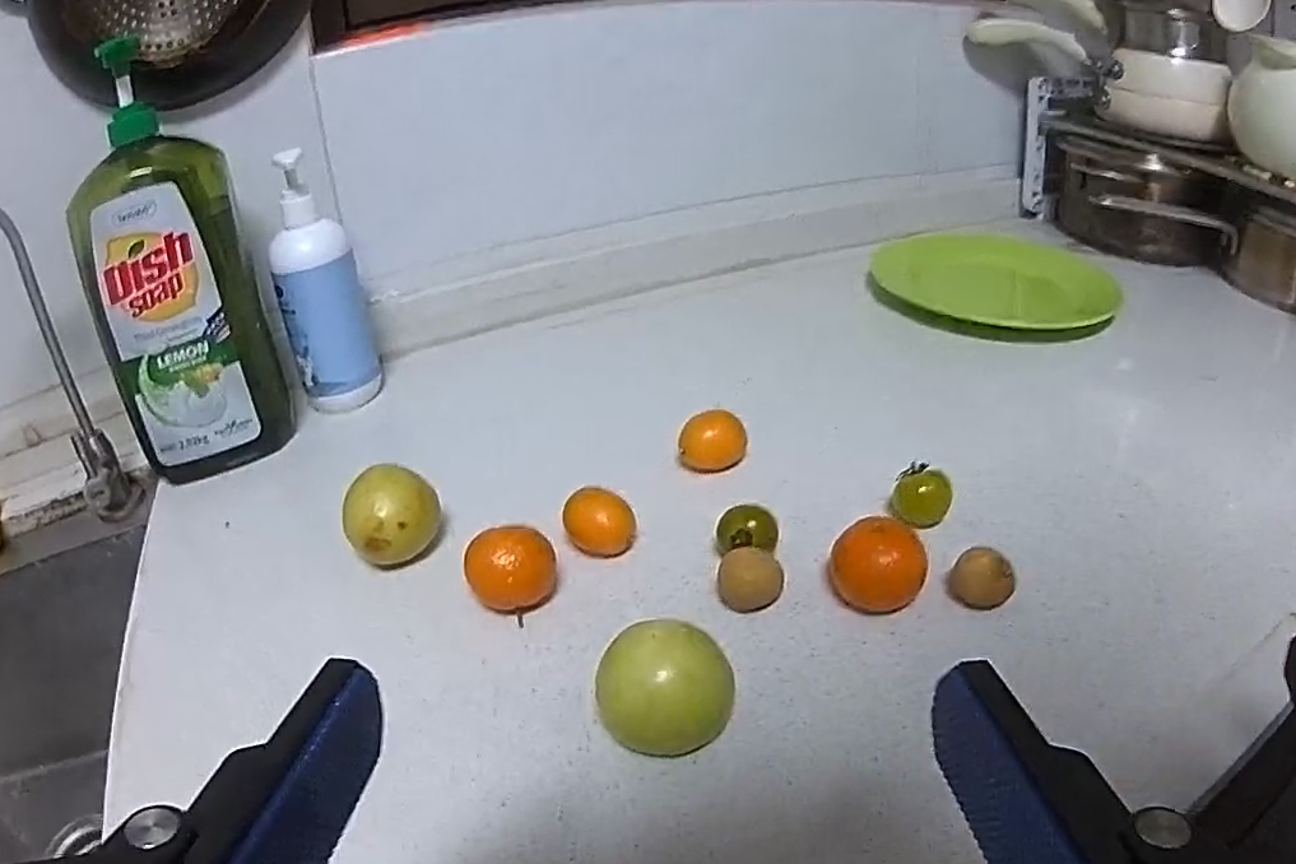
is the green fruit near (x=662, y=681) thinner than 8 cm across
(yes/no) yes
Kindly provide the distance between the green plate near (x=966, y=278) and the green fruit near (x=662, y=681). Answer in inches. 20.7 in
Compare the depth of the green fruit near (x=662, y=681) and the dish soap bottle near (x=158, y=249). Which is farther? the dish soap bottle
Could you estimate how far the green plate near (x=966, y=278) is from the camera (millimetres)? 643 mm
